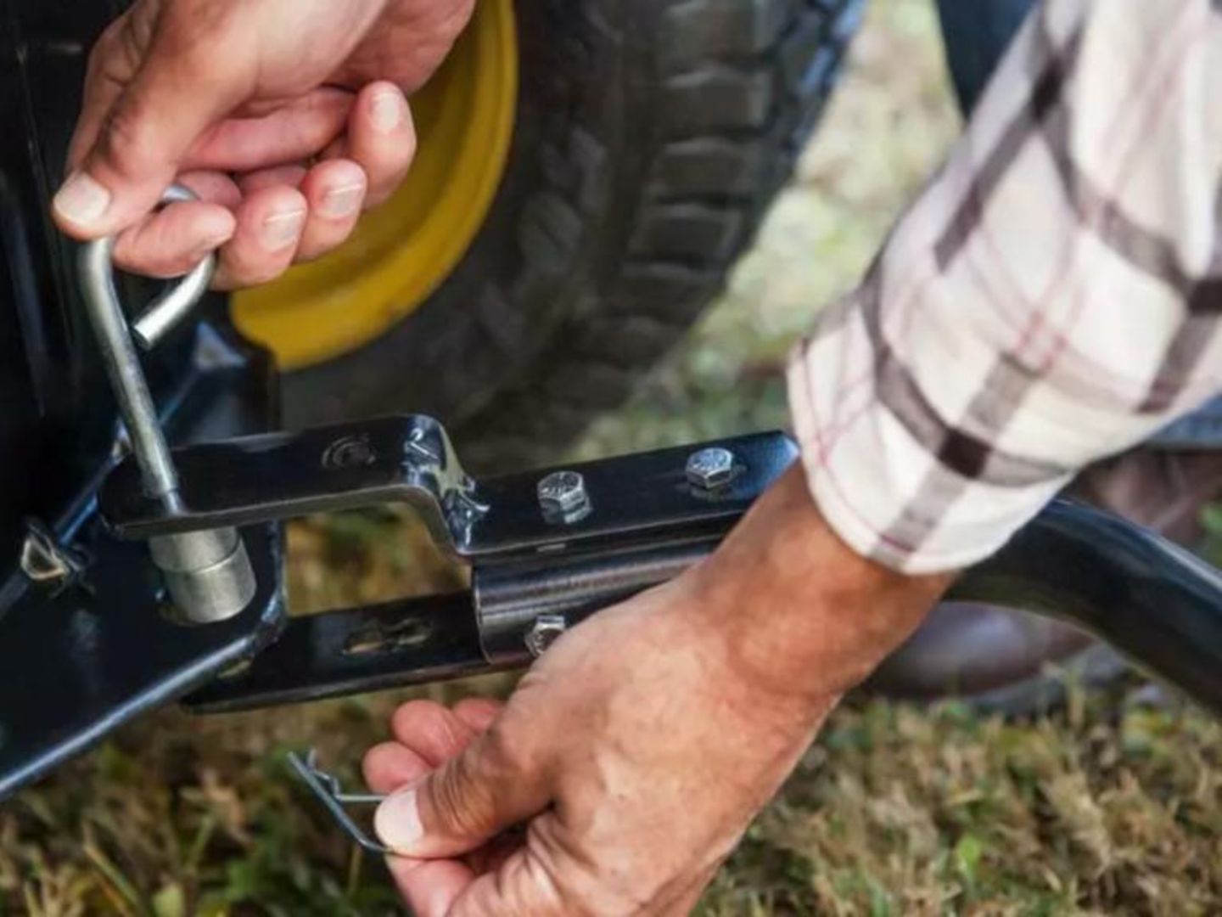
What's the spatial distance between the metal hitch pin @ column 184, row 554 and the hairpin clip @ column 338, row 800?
About 9.6 centimeters.
